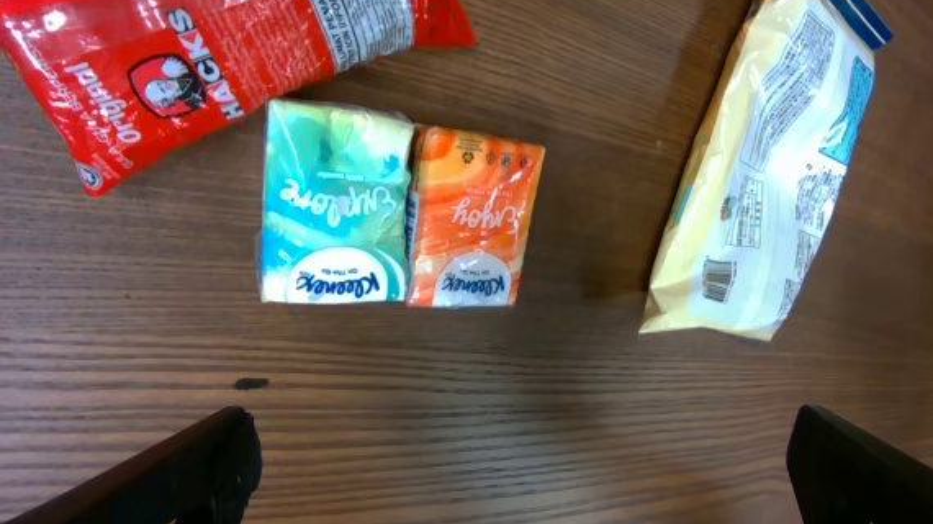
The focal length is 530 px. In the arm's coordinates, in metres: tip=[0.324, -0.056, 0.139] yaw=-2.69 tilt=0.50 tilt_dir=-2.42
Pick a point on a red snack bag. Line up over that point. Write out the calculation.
Red snack bag: at (154, 41)
Spot straight below the gripper: (369, 245)
Error right in the image ≈ -0.054 m
Error up in the image ≈ 0.069 m
Image right, in the arm's axes = (cos(yaw), sin(yaw)) = (cos(-2.69), sin(-2.69)) = (-0.900, -0.436)
Image up, in the arm's axes = (-sin(yaw), cos(yaw)) = (0.436, -0.900)
Move = error right * image right + error up * image up = -0.054 * (-0.900, -0.436) + 0.069 * (0.436, -0.900) = (0.079, -0.039) m
New position = tip + move = (0.324, -0.056) + (0.079, -0.039) = (0.403, -0.095) m
Distance to move = sqrt(0.079^2 + (-0.039)^2) = 0.088 m
Lined up to begin with (within 0.02 m)? 0.088 >= 0.02, so no
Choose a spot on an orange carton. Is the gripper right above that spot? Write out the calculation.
Orange carton: at (470, 205)
Spot straight below the gripper: (369, 245)
Error right in the image ≈ 0.043 m
Error up in the image ≈ 0.009 m
Image right, in the arm's axes = (cos(yaw), sin(yaw)) = (cos(-2.69), sin(-2.69)) = (-0.900, -0.436)
Image up, in the arm's axes = (-sin(yaw), cos(yaw)) = (0.436, -0.900)
Move = error right * image right + error up * image up = 0.043 * (-0.900, -0.436) + 0.009 * (0.436, -0.900) = (-0.035, -0.027) m
New position = tip + move = (0.324, -0.056) + (-0.035, -0.027) = (0.289, -0.083) m
Distance to move = sqrt((-0.035)^2 + (-0.027)^2) = 0.044 m
Lined up (within 0.02 m)? 0.044 >= 0.02, so no
